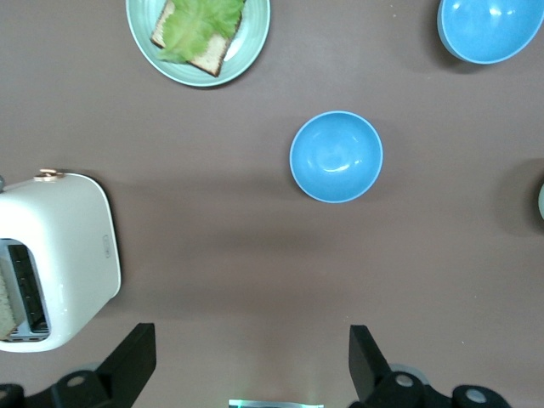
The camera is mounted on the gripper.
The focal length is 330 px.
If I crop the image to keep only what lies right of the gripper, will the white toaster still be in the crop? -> no
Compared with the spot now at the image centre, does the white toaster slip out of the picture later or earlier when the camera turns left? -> later
